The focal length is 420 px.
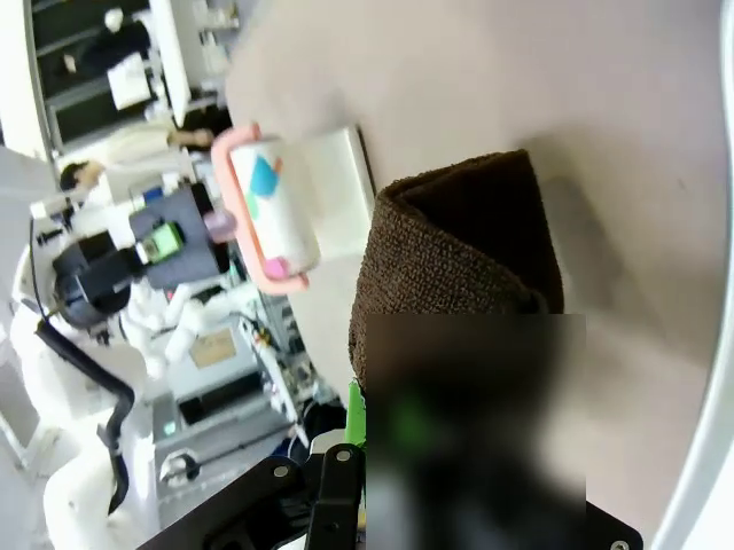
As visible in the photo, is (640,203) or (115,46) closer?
(640,203)

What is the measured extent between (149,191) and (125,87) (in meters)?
1.74

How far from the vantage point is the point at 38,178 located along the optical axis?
370.3cm

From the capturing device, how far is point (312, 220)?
13.54 inches

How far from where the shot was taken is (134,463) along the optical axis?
12.457ft

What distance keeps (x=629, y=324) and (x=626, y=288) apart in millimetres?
19

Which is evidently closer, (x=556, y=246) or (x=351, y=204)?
(x=556, y=246)

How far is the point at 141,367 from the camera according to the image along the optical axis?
1.535 ft

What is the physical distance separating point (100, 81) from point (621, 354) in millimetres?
5677

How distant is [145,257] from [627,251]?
363mm

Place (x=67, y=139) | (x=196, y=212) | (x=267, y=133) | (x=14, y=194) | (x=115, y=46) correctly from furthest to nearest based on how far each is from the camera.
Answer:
(x=67, y=139) > (x=14, y=194) > (x=115, y=46) > (x=267, y=133) > (x=196, y=212)

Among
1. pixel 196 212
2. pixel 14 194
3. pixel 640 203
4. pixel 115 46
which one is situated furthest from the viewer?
pixel 14 194

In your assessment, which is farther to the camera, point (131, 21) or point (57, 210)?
point (131, 21)

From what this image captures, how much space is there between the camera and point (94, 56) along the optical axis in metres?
2.25

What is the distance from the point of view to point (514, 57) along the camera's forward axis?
6.69 inches

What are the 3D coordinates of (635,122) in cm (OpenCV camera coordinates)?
(10.6, -6.4, 13.1)

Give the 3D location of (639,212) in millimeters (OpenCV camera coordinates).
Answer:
(114, -30, 146)

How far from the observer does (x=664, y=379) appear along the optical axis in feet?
0.51

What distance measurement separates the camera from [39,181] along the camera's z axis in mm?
3722

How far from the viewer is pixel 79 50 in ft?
7.29

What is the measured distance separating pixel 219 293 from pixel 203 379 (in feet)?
12.12

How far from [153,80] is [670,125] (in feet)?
14.85

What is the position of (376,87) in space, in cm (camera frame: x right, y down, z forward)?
(0.8, -14.2, 28.0)
